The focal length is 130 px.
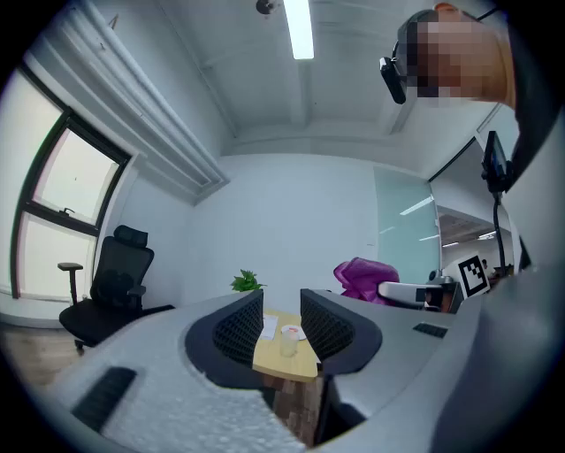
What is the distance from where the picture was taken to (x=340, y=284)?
1.226 meters

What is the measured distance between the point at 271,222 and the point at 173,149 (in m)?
1.498

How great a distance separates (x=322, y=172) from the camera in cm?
157.4

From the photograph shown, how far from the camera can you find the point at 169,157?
1.267 meters

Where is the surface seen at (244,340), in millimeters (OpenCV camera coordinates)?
(-27, 82, 78)

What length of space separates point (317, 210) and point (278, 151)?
125.1 cm

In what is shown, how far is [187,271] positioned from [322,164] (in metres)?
2.335

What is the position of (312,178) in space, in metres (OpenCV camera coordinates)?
(0.373, -0.598, 1.579)

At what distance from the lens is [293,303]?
1264mm

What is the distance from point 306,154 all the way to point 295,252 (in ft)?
4.329

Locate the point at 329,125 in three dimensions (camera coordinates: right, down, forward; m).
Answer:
(0.823, -1.766, 1.928)

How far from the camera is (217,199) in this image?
69.88 inches

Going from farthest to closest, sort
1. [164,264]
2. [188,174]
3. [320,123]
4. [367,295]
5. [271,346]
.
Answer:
[320,123] → [188,174] → [164,264] → [271,346] → [367,295]

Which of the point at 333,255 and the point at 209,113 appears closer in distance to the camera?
the point at 333,255

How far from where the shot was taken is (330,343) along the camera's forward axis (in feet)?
0.219

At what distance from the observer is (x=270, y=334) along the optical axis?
60.5cm

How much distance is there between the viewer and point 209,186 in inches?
74.05

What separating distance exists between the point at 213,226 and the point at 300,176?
1.315 m

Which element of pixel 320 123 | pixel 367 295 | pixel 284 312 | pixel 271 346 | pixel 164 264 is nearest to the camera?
pixel 367 295

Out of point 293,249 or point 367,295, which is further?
point 293,249

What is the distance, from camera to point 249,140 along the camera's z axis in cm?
217.8

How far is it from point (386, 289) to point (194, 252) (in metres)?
2.023

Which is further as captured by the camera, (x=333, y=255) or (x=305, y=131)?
(x=305, y=131)
